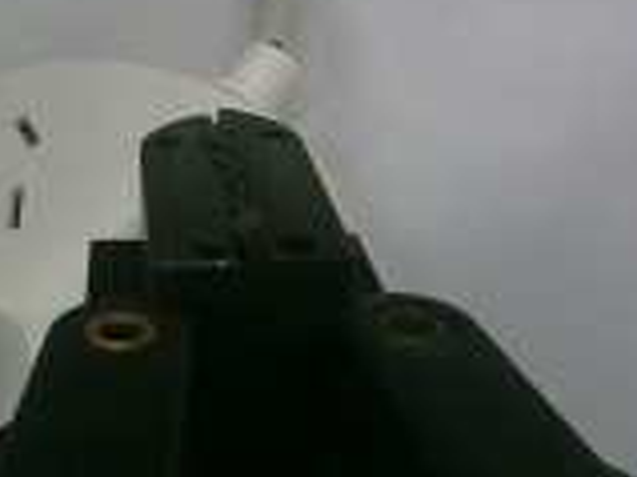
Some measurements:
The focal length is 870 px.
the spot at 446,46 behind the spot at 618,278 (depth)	2.6 cm
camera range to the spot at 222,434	8.2 cm
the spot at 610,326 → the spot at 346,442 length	6.7 cm
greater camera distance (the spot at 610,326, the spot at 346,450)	the spot at 610,326
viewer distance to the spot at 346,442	7.7 cm
